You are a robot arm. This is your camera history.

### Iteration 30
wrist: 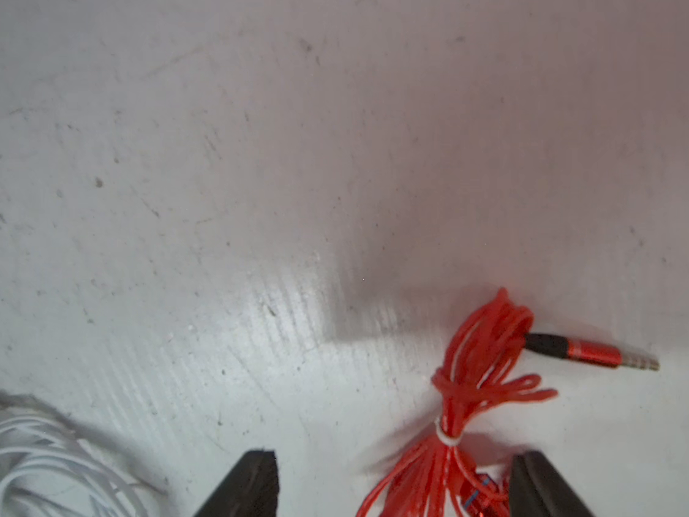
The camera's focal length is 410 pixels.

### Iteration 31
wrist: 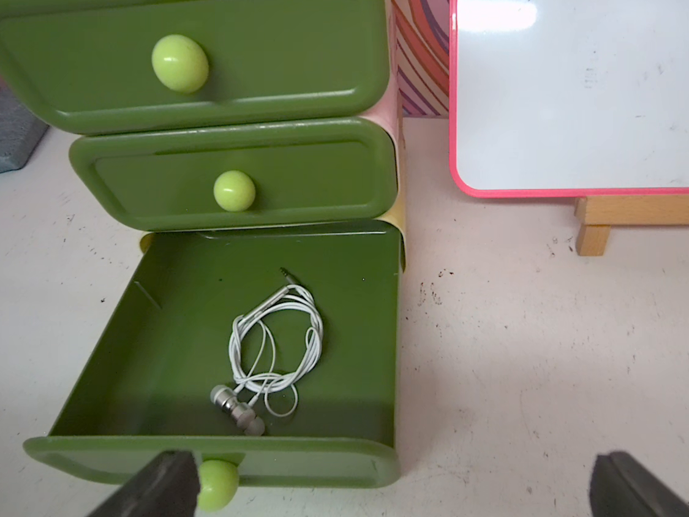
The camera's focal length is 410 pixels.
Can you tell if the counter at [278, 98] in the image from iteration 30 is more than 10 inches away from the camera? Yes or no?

No

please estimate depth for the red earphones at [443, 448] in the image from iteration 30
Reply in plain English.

Around 4.9 inches.

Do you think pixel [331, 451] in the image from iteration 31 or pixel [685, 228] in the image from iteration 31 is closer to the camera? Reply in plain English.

Pixel [331, 451] in the image from iteration 31 is the nearer one.

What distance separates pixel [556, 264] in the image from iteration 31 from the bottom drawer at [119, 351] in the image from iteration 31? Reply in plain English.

That's roughly 13.2 inches.

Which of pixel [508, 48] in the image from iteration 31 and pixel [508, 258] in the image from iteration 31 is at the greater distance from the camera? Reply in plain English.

Pixel [508, 258] in the image from iteration 31 lies farther out.

